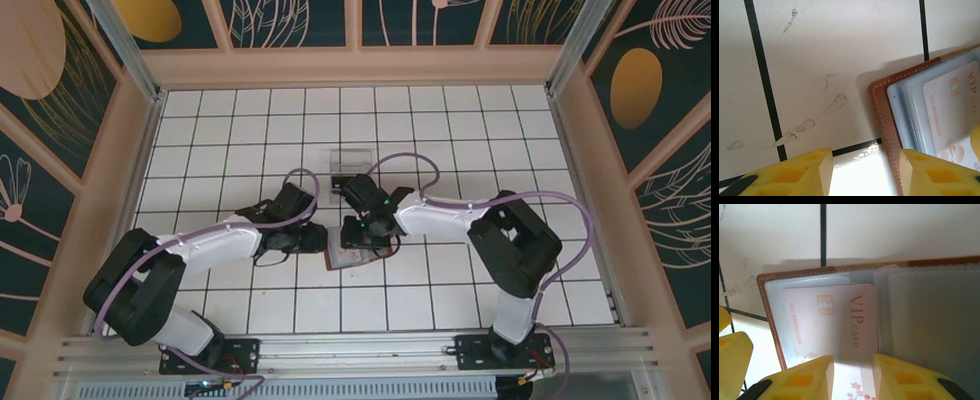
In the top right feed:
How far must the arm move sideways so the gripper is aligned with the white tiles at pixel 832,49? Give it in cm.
left: 1.9
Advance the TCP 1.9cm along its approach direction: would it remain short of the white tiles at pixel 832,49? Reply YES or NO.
YES
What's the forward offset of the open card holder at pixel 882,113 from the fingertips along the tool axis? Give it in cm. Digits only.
2.1
